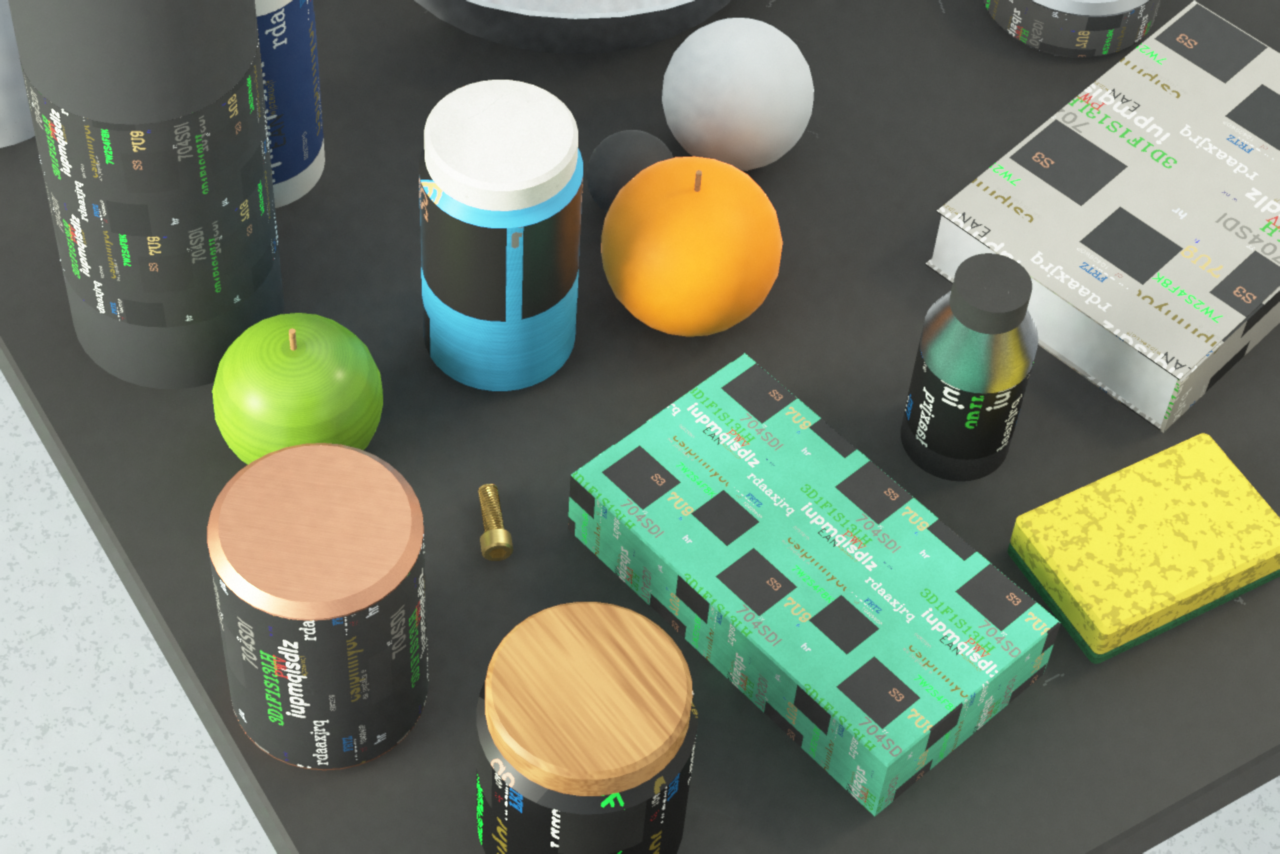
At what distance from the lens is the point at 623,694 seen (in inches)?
33.00

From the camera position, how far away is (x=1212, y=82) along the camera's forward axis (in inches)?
44.03

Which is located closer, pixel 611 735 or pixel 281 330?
pixel 611 735

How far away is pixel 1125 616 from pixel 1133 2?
335 millimetres

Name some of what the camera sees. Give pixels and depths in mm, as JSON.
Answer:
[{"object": "book", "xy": [1145, 216], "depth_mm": 1067}, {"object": "jar", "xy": [500, 234], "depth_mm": 952}]

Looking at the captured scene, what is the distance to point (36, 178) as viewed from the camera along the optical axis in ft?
3.592

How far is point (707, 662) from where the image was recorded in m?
0.961

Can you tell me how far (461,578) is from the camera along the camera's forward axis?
0.979 m

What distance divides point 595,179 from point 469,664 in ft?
0.772

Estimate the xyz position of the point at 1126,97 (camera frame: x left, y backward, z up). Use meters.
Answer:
(-0.216, -1.110, 0.146)

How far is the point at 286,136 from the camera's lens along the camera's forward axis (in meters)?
1.061

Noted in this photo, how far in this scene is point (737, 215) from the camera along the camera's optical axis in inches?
39.91

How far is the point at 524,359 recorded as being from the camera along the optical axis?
101.5 cm

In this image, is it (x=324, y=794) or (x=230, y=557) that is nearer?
(x=230, y=557)

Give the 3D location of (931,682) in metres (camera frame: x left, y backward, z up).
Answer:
(-0.107, -0.916, -0.094)

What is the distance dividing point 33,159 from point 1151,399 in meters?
0.495

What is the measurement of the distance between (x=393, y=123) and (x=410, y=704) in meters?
0.318

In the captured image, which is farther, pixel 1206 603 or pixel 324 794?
pixel 1206 603
